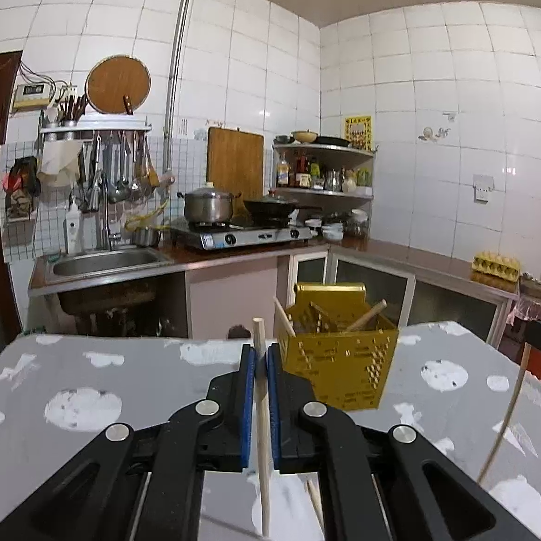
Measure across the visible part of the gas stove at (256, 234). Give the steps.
True span ≈ 77.4 cm
Edge pixels: (171, 234), (312, 234)
Apparent span = 312 − 171 = 141 px
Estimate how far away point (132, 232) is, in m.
1.39
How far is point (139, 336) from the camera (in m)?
1.44
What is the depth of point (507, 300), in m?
0.90
